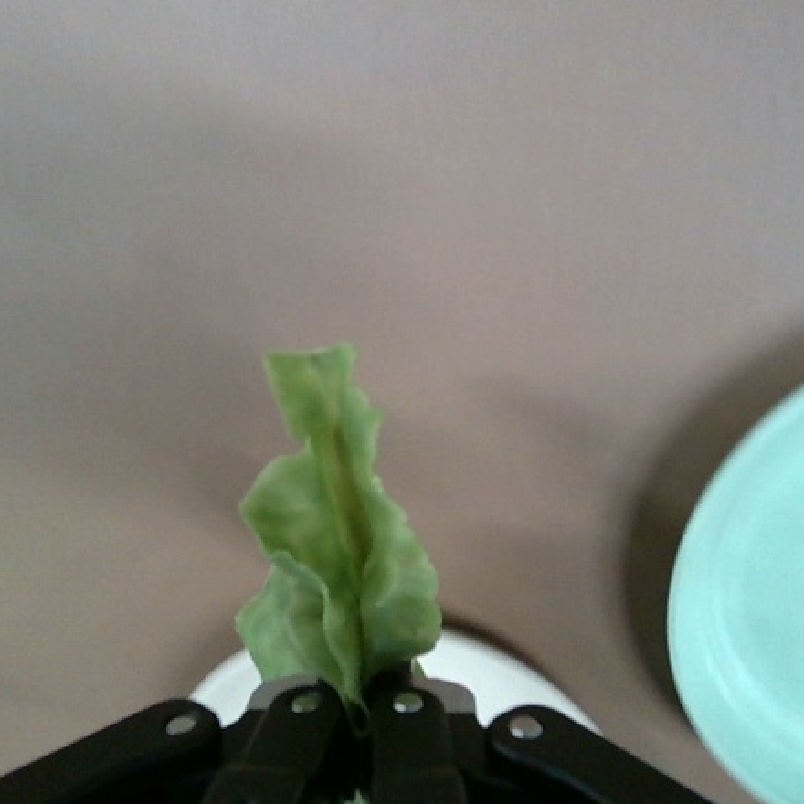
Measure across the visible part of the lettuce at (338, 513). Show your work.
Physical size ~ 6.6 cm
Opposite edges: (338, 346), (338, 693)
Size in pixels = 693 - 346 = 347 px
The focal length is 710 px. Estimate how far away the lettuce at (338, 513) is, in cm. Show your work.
Distance = focal length * physical size / size in pixels = 710 * 6.6 / 347 = 13.5 cm
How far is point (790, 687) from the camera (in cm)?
23.9
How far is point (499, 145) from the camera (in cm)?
22.0
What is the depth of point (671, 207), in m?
0.217
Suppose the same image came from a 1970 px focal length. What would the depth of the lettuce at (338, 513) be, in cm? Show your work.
Distance = focal length * physical size / size in pixels = 1970 * 6.6 / 347 = 37.5 cm
